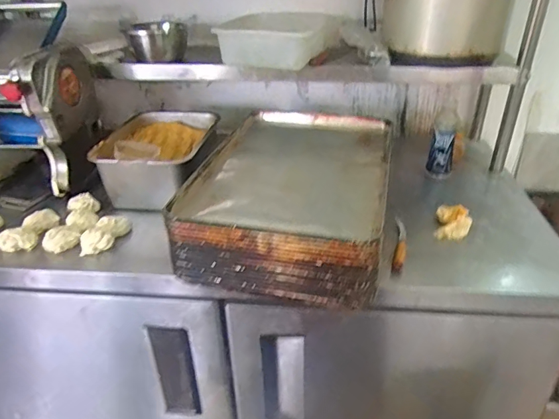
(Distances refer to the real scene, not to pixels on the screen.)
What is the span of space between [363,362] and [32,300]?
87.9 cm

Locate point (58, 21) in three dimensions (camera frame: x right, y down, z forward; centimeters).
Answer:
(-60.5, -51.4, 122.6)

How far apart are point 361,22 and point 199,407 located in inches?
46.70

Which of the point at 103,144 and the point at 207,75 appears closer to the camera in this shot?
the point at 103,144

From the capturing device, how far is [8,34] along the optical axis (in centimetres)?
122.7

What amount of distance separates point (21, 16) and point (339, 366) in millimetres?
1362

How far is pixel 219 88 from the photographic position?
1571mm

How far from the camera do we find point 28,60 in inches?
39.99

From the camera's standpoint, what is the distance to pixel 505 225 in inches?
42.86

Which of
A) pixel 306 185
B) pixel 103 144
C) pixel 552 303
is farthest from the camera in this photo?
pixel 103 144

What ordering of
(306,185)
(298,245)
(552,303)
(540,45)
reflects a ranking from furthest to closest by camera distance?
(540,45)
(306,185)
(552,303)
(298,245)

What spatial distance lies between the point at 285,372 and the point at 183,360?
0.243m

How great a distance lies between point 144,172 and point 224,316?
0.393 m

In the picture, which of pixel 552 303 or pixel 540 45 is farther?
pixel 540 45

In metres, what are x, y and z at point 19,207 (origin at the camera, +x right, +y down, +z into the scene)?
(-0.660, -0.006, 1.141)

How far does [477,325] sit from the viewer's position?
1123 millimetres

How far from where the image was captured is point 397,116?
1.526 m

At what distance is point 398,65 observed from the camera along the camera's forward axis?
1.159 m

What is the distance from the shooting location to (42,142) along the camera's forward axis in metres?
1.118

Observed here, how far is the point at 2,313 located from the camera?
1.047 meters

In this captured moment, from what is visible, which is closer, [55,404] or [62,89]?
[62,89]

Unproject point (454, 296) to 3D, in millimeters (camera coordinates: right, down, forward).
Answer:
(349, 174, 876)

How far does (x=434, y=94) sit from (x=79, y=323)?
1.255 metres
